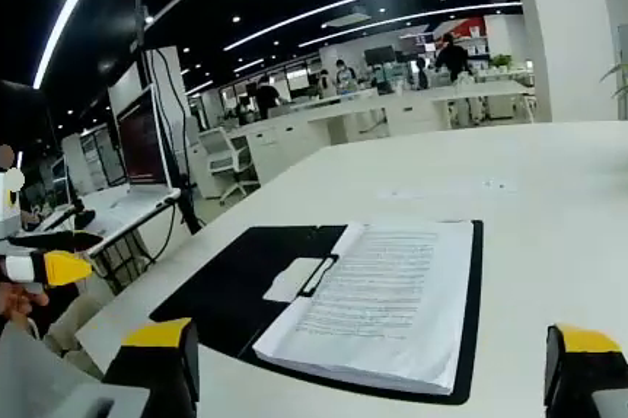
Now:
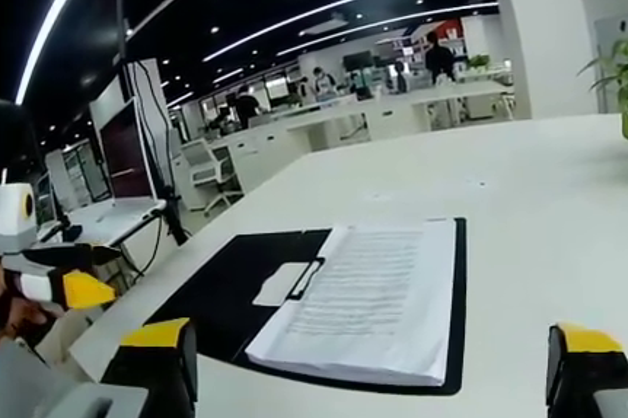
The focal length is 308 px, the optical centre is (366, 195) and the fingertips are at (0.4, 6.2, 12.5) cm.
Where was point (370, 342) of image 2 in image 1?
[380, 346]
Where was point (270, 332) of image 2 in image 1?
[279, 329]
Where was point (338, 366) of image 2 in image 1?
[346, 368]
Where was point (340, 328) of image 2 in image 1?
[350, 329]
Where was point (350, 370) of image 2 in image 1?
[358, 373]
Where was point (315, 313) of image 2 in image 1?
[325, 312]
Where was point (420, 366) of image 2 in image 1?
[429, 373]
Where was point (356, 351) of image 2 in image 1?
[365, 354]
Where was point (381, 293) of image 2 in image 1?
[394, 295]
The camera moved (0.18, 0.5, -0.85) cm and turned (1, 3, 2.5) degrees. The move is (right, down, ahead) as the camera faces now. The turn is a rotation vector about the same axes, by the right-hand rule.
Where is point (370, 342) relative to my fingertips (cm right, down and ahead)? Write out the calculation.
Match in image 1: (380, 346)
Lens distortion: large, but it mostly cancels out here
Without the rotation = (380, 346) rotated by (-1, -3, -2.5) degrees = (371, 352)
Shift in y = 352 - 342 = 10 px
Pixels from centre = 352 - 195 = 157 px
Depth = (focal length * move down - pixels from centre * move ahead) / shift = (308 * 0.5 - 157 * (-0.85)) / 10 = (154 - (-133.45)) / 10 = 287.45 / 10 = 28.7 cm
Right of the camera ≈ 0.4 cm
Down from the camera ≈ 15.0 cm
From the fingertips = (right, down, depth) - fingertips = (0.4, 15.0, 28.7) - (0.4, 6.2, 12.5) = (0.0, 8.8, 16.2) cm
Between the fingers? no
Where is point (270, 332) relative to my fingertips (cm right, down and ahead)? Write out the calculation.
Match in image 1: (279, 329)
Lens distortion: too large to triangulate
Estimated depth ≈ 32.7 cm
Right of the camera ≈ -11.4 cm
Down from the camera ≈ 16.3 cm
From the fingertips = (right, down, depth) - fingertips = (-11.4, 16.3, 32.7) - (0.4, 6.2, 12.5) = (-11.8, 10.1, 20.2) cm
Between the fingers? no
